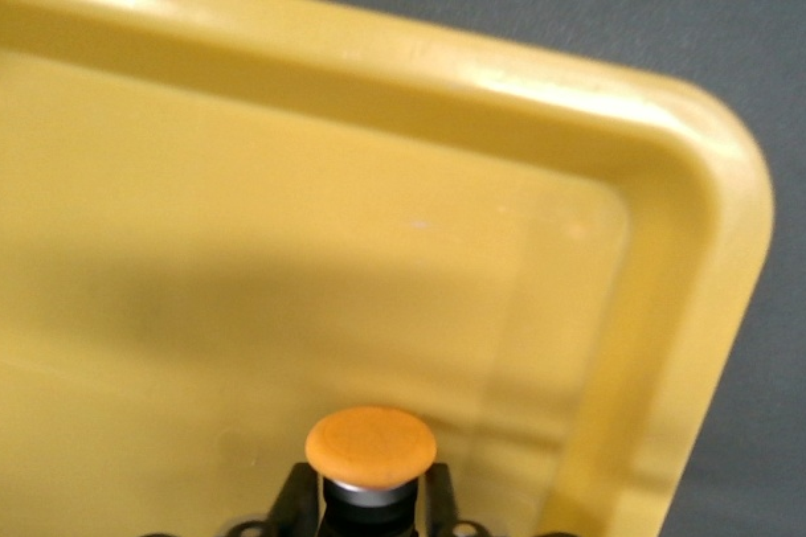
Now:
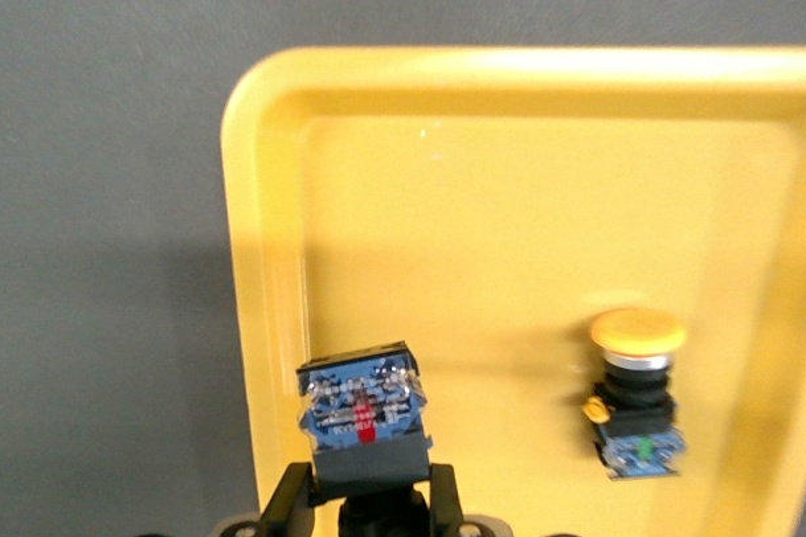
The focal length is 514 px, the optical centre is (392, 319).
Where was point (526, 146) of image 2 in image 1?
[261, 147]
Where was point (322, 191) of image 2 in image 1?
out of view
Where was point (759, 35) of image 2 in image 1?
[583, 58]
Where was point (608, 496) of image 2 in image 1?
out of view
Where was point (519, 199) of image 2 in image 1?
[247, 220]
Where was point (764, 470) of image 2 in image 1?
out of view
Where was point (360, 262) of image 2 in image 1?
[25, 267]
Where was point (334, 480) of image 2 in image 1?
moved
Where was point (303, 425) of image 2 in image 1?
moved
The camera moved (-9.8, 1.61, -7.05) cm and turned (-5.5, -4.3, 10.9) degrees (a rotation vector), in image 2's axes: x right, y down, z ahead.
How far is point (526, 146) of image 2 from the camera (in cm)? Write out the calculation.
Match in image 1: (261, 147)
Lens distortion: small
Without the rotation = (261, 147) rotated by (5.5, 4.3, -10.9) degrees = (262, 119)
Parallax in x = 262 − 526 = -264 px
Pixels from centre = 262 − 392 = -130 px
Depth = (focal length × move right − pixels from centre × move ahead) ÷ parallax = (514 × (-9.8) − (-130) × (-7.05)) ÷ (-264) = (-5037.2 − 916.5) ÷ (-264) = -5953.7 ÷ (-264) = 22.6 cm
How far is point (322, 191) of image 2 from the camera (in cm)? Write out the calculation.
Match in image 1: out of view, so can't triangulate
Depth by eye ≈ 23.9 cm
